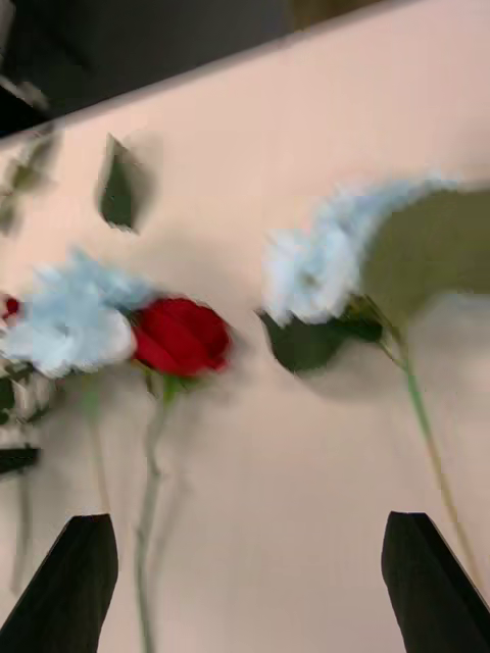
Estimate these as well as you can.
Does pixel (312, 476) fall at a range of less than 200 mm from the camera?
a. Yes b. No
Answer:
b
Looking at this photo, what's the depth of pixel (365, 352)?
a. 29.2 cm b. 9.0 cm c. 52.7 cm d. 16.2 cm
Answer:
a
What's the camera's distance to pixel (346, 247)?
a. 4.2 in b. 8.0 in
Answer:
b
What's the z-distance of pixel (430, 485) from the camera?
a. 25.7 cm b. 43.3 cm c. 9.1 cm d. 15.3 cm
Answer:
a
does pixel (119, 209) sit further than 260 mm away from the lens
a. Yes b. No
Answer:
a
